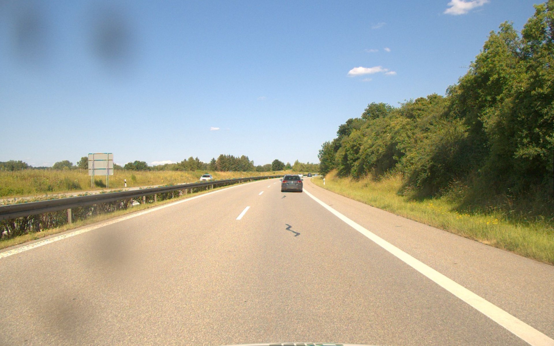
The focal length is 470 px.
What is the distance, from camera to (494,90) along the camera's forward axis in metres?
20.0

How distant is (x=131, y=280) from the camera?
21.4ft

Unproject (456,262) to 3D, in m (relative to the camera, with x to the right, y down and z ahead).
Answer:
(3.11, 1.56, 8.27)

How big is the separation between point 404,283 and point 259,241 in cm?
442

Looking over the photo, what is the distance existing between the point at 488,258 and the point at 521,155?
8347mm

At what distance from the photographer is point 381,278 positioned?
22.5ft

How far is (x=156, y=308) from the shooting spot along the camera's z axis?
5383 mm

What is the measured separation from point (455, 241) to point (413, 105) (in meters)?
34.1

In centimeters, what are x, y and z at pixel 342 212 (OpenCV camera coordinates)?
(247, 163, 1885)

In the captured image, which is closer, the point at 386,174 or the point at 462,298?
the point at 462,298

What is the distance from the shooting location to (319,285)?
644cm

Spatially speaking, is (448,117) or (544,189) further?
(448,117)

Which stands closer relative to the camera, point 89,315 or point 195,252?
point 89,315

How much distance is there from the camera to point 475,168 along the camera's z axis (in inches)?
892

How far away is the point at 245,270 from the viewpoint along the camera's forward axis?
7454 mm

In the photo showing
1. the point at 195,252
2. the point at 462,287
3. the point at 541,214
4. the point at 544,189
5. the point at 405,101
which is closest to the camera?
the point at 462,287

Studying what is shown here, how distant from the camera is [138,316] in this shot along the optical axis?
16.3 ft

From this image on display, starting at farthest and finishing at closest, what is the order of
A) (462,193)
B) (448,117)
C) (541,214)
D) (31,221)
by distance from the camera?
(448,117) > (462,193) > (541,214) > (31,221)

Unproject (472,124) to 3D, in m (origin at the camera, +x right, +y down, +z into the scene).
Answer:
(9.32, -2.11, 22.74)

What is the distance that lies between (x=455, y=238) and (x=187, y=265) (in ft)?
22.6

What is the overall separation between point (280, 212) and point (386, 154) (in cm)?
2598

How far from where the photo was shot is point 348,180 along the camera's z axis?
60.0 m

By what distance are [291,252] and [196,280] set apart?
286cm
